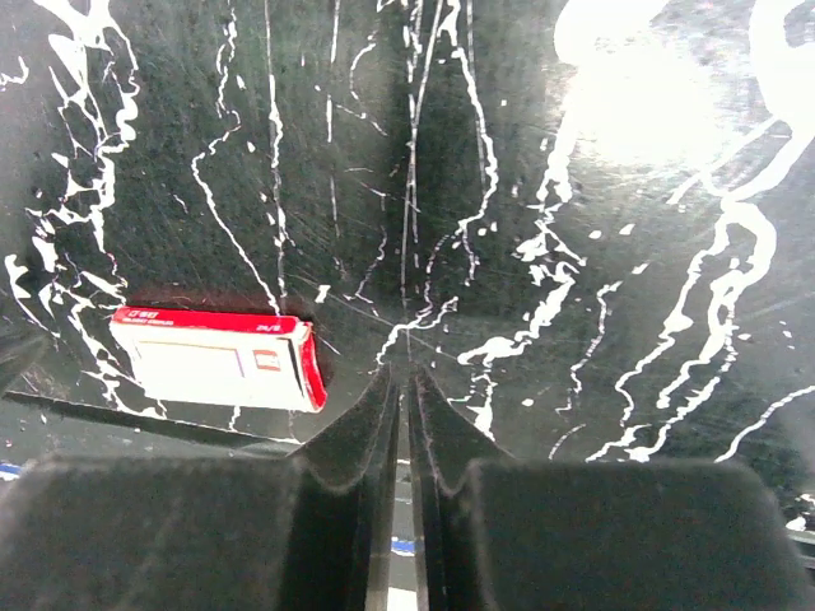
Distance the end effector must still advance to draw level with the red-sided box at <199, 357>? Report lengths in centimeters. Number only. Answer: 2.2
Q: lateral offset of the red-sided box from the end effector's fingertips. Report lengths in centimeters. Number only. Use signs: + is left. Answer: 7.4
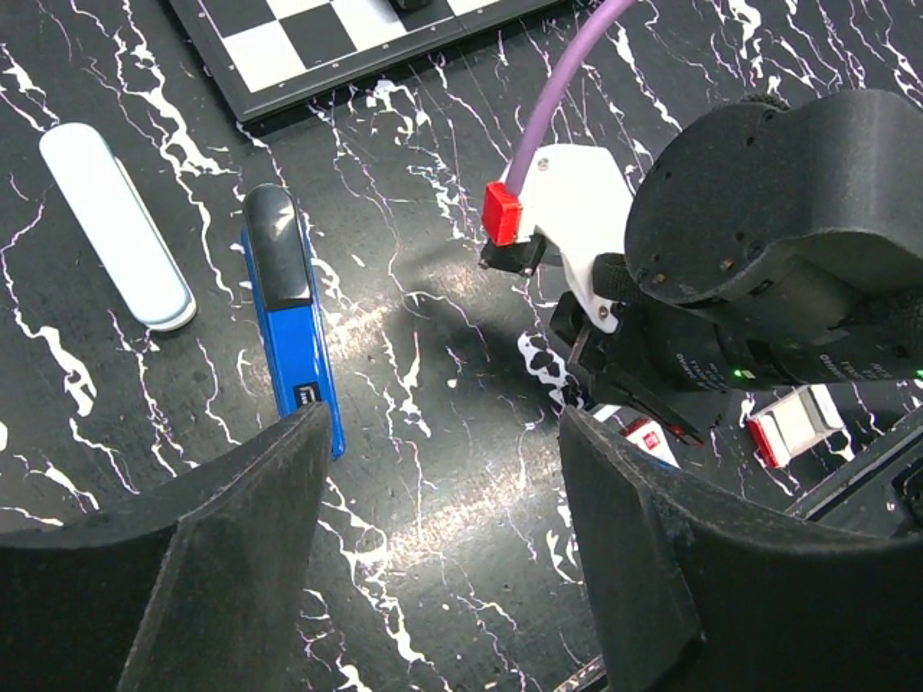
Distance the end effector must still advance to draw level with the checkerboard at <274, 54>? Report lengths in centimeters. Number only. Answer: 26.6
Q: lateral offset of the checkerboard from the end effector's fingertips. Report lengths in centimeters. Number only. Count left as positive. Answer: 10.4
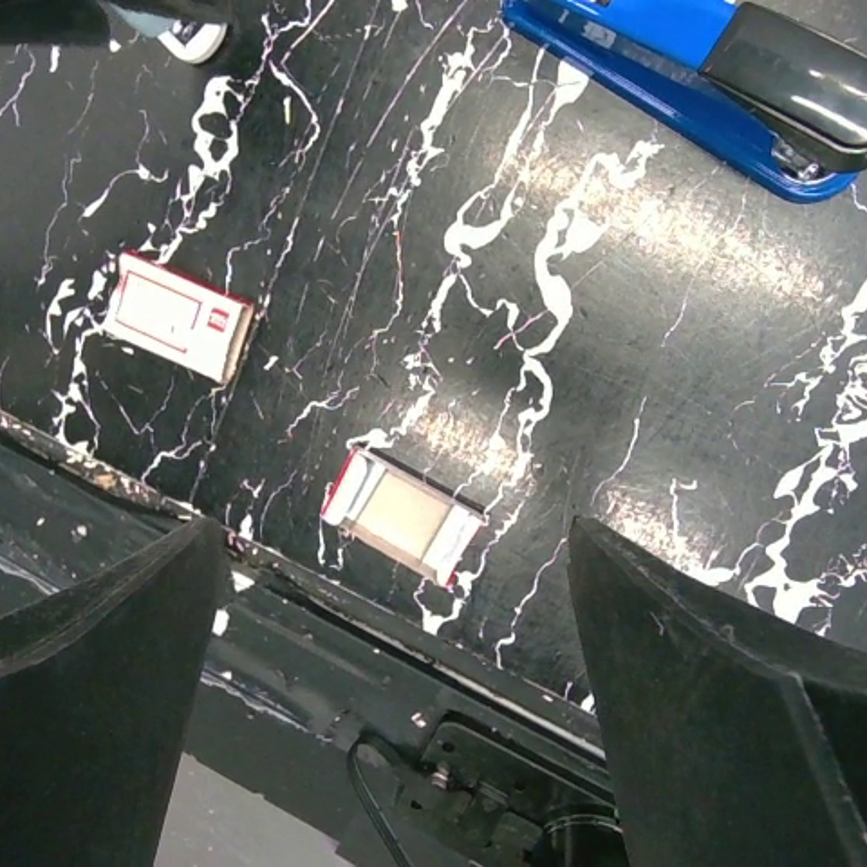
Distance the end effector must still advance to draw level with the small box at <168, 315>? Report lengths in centimeters. Number only. Answer: 18.2
Q: lateral offset of the stapler from the end effector's fingertips. Report lengths in centimeters. Number only. Count left as positive. Answer: -12.0
